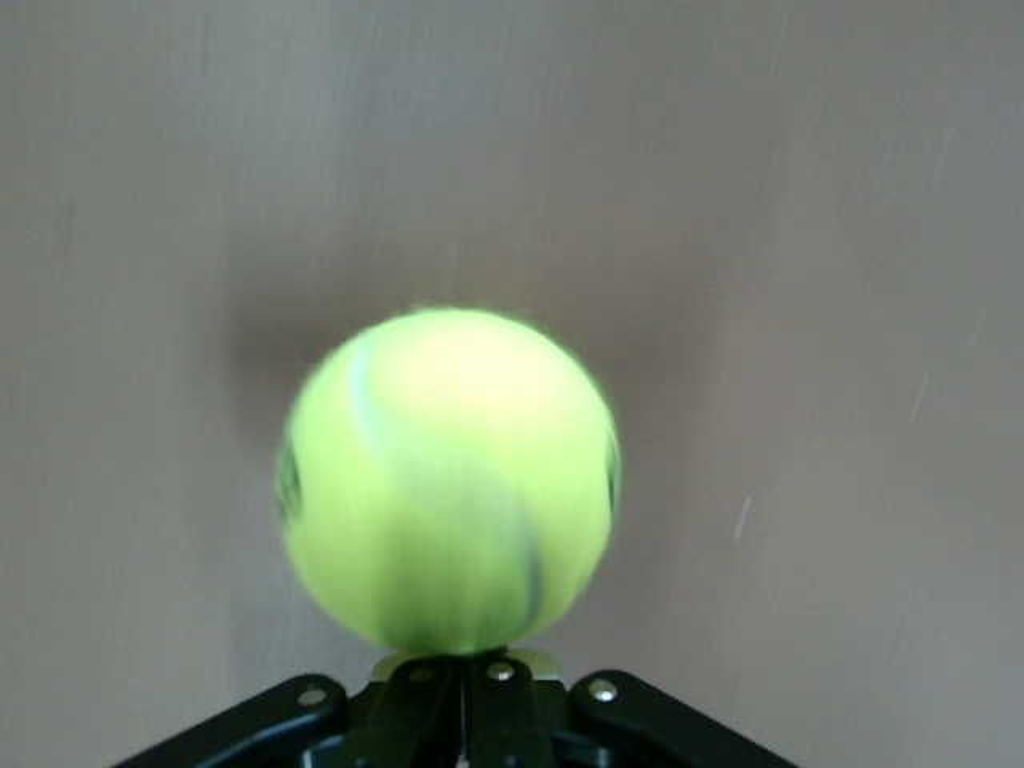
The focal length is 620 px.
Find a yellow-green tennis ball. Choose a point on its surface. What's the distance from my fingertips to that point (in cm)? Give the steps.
Where the fingertips would meet: at (478, 625), depth: about 16.4 cm
Yellow-green tennis ball: at (450, 456), depth: about 12.4 cm
Ahead = object depth - fingertip depth = 12.4 - 16.4 = -4.0 cm
Right of the fingertips: about -0.3 cm
Down from the fingertips: about -4.9 cm
Straight-line distance = sqrt(ahead^2 + right^2 + down^2) = sqrt((-4.0)^2 + (-0.3)^2 + (-4.9)^2) = 6.3 cm
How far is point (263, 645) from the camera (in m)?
0.166
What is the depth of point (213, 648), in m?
0.164
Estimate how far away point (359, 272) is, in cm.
14.5
